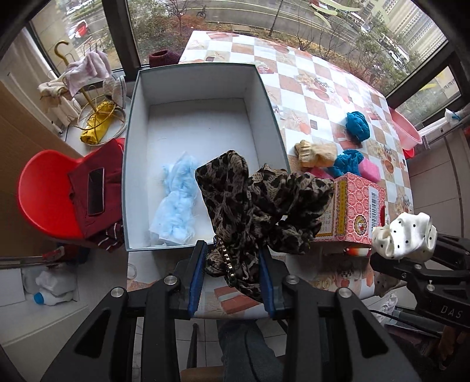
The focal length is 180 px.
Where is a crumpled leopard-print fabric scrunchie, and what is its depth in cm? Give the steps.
Position in the image: (258, 206)
Edges: (233, 287), (269, 166)
Span in pixels = sqrt((269 - 233)**2 + (287 - 166)**2) = 126 px
Actual span ~ 7.3 cm
Distance = focal length * actual span / span in pixels = 180 * 7.3 / 126 = 10.4 cm
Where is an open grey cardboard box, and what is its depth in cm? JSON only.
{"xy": [134, 164], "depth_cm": 22.0}
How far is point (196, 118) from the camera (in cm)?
31.5
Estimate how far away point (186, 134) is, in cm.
30.6
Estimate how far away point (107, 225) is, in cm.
45.5
